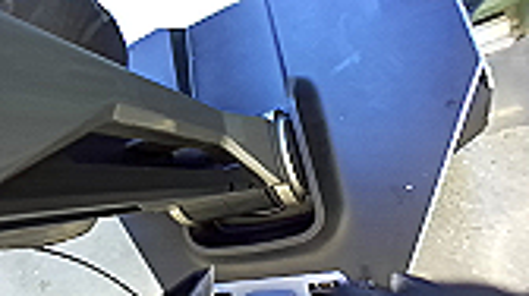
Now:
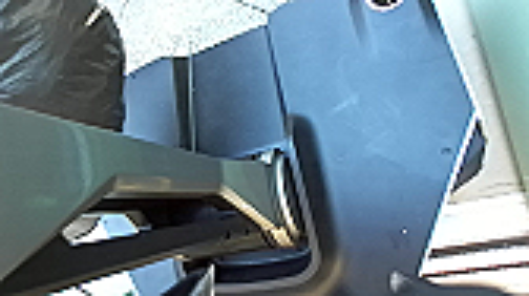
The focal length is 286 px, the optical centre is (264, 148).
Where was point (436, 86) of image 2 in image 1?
[439, 39]
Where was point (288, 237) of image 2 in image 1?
[291, 192]
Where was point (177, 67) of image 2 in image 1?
[174, 38]
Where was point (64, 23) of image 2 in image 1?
out of view
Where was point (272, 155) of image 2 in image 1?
[274, 115]
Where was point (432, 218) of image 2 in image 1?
[436, 176]
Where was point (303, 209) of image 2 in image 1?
[306, 167]
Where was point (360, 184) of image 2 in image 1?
[363, 142]
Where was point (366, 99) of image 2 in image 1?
[368, 56]
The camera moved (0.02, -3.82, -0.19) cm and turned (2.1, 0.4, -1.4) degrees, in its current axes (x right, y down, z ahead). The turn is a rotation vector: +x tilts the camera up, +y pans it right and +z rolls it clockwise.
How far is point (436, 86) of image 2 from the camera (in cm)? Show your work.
In image 1: (439, 39)
Lens distortion: small
With the camera's turn undone = (439, 39) rotated by (-2.1, -0.4, 1.4) degrees = (436, 55)
Parallax in y = 55 - 86 = -31 px
Pixels from centre = 55 - 148 = -93 px
Depth = (focal length · move down - pixels from centre · move ahead) / parallax = (286 · (-3.82) - (-93) · (-0.19)) / (-31) = (-1092.52 - 17.67) / (-31) = -1110.19 / (-31) = 35.8 cm
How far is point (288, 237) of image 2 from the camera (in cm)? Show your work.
In image 1: (291, 192)
Lens distortion: small
With the camera's turn undone = (291, 192) rotated by (-2.1, -0.4, 1.4) degrees = (288, 203)
Parallax in y = 203 - 237 = -34 px
Pixels from centre = 203 - 148 = 55 px
Depth = (focal length · move down - pixels from centre · move ahead) / parallax = (286 · (-3.82) - 55 · (-0.19)) / (-34) = (-1092.52 - (-10.45)) / (-34) = -1082.07 / (-34) = 31.8 cm
